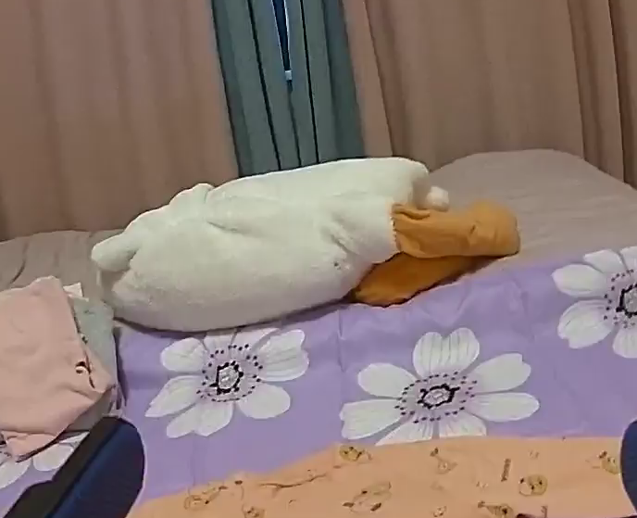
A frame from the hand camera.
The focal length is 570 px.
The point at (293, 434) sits 64 cm from the camera.
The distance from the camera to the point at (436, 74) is 149 cm.
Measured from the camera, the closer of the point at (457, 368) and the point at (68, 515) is the point at (68, 515).
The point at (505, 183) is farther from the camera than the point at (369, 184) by 51 cm.
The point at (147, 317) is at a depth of 87 cm.
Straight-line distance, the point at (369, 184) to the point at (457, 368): 29 cm.
